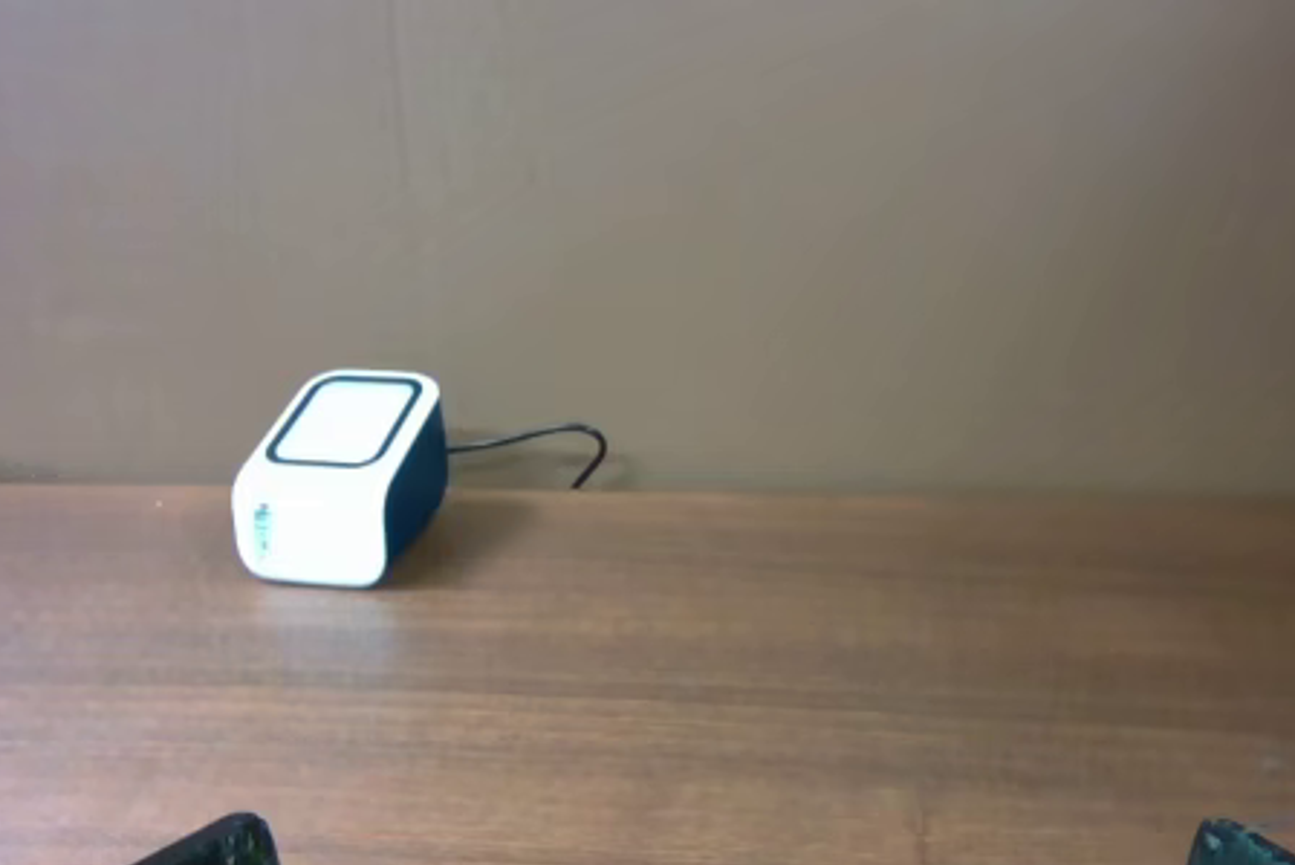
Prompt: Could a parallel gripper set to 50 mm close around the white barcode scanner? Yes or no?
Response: no

